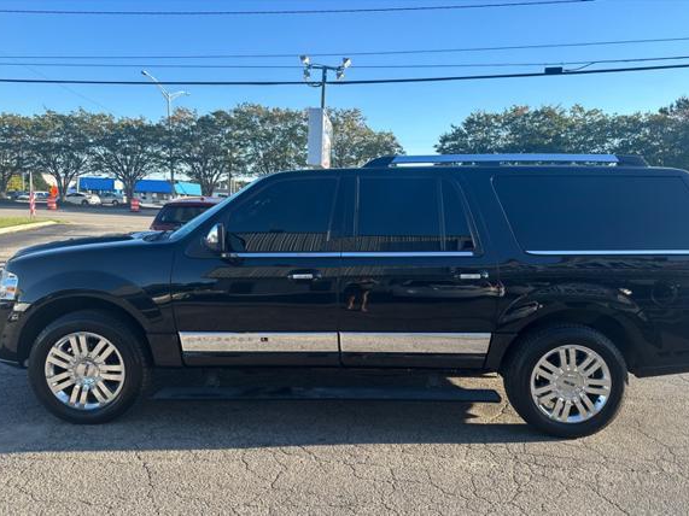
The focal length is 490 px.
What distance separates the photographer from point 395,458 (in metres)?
3.18

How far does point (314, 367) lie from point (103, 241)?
1.95 m

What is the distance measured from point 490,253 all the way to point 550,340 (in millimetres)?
749

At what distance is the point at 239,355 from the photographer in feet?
11.7

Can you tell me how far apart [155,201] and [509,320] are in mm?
69596

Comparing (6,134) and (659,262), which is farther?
(6,134)

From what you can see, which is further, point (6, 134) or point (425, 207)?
point (6, 134)

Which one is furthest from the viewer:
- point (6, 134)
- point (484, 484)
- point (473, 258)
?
point (6, 134)

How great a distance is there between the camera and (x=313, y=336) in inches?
137

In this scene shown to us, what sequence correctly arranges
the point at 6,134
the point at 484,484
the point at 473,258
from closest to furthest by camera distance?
the point at 484,484
the point at 473,258
the point at 6,134

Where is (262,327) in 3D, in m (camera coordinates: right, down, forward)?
(-0.58, 0.49, 3.49)

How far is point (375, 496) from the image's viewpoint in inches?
109

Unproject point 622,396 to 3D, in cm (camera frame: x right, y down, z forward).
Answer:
(196, 98, 343)

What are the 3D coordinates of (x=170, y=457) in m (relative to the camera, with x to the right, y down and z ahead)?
(-1.12, 1.28, 3.17)

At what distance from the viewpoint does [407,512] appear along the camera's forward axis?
2.61m

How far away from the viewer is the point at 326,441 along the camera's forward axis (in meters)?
3.40

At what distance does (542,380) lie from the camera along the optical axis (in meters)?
3.51

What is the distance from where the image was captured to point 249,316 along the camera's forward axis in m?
3.49

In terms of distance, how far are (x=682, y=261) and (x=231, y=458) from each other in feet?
11.0

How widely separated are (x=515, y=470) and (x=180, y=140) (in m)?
49.2

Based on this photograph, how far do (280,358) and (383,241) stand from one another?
3.68 ft

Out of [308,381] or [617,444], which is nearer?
[617,444]

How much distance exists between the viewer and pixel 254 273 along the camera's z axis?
3.46 metres
